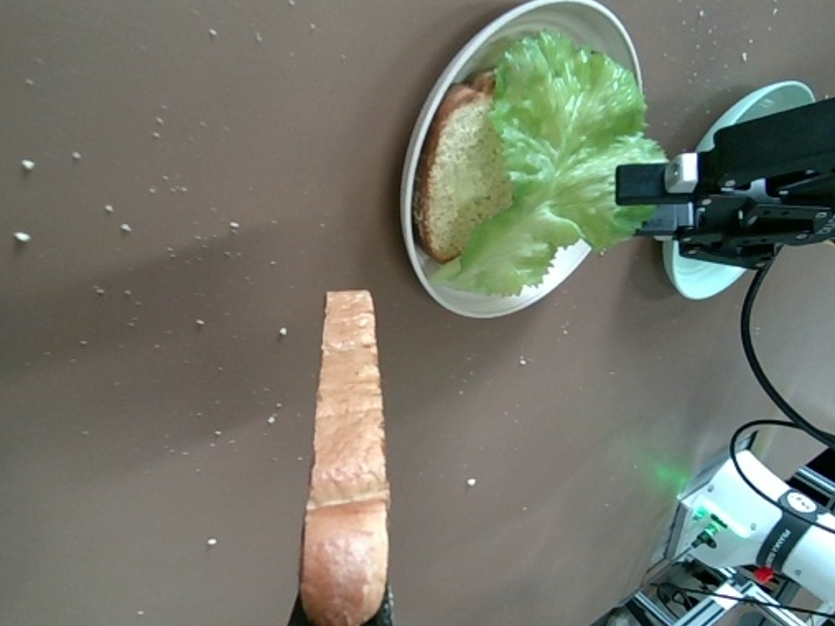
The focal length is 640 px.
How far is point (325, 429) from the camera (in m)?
0.154
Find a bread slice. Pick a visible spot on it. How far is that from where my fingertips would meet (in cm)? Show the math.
Where the fingertips would meet: pixel (346, 604), depth ≈ 16.4 cm
Bread slice: pixel (463, 186), depth ≈ 36.7 cm
Forward = object depth - fingertip depth = 36.7 - 16.4 = 20.3 cm
Right of the fingertips ≈ 5.5 cm
Down from the fingertips ≈ -16.3 cm
Distance = √(forward² + right² + down²) = √(20.3² + 5.5² + (-16.3)²) = 26.6 cm
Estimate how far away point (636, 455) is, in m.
0.791
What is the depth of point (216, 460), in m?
0.398
